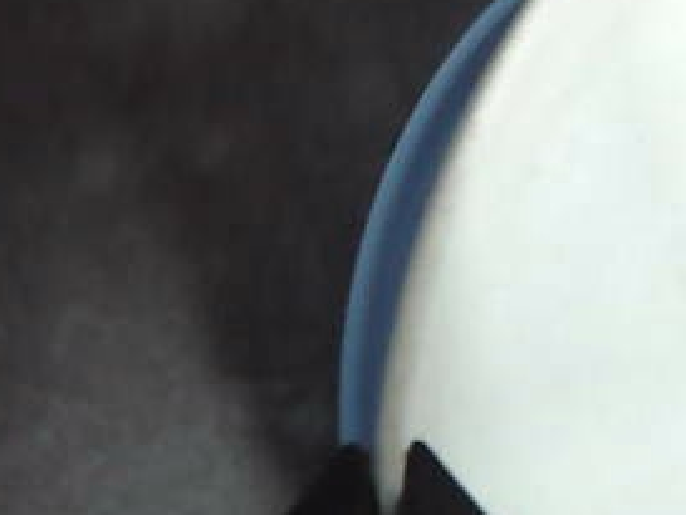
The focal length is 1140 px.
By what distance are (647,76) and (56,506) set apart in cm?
11.8

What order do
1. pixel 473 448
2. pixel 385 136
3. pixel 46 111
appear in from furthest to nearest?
pixel 385 136 → pixel 46 111 → pixel 473 448

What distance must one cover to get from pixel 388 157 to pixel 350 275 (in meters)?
0.024

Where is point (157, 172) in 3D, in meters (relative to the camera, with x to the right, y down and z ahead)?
(-0.033, -0.015, 0.202)

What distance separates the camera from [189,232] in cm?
20.3

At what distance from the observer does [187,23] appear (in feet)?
0.674

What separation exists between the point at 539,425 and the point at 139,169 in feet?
0.314

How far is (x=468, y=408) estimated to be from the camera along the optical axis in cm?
12.7

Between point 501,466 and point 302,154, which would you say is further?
point 302,154

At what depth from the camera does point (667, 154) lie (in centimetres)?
13.9

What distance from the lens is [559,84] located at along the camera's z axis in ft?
0.413

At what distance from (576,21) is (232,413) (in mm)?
106

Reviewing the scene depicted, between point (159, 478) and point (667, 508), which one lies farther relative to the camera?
point (159, 478)

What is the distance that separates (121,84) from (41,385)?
53 millimetres

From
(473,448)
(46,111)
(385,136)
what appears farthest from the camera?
(385,136)

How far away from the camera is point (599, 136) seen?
0.133 metres

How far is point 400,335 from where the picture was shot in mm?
115

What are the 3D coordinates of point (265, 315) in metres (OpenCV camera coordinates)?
(-0.014, 0.010, 0.206)

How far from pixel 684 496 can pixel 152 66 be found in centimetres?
11.6

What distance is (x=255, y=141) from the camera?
0.682 feet

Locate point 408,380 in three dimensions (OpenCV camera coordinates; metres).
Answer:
(0.007, 0.013, 0.116)

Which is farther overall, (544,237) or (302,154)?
(302,154)

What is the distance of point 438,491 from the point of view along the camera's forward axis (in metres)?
0.110
